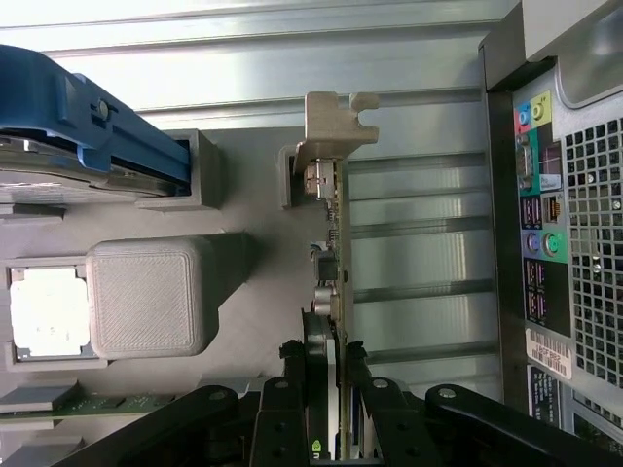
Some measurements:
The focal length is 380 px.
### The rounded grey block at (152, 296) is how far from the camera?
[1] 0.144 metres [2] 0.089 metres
[2] 0.089 metres

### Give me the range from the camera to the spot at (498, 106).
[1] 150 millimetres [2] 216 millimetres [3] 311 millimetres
[2] 216 millimetres

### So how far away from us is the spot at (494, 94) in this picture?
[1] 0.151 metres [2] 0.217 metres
[2] 0.217 metres

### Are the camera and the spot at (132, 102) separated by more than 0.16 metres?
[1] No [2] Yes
[2] Yes

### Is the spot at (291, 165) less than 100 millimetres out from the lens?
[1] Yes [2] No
[2] No

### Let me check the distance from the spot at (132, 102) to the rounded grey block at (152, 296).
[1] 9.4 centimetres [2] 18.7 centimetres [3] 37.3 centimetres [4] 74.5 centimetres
[2] 18.7 centimetres

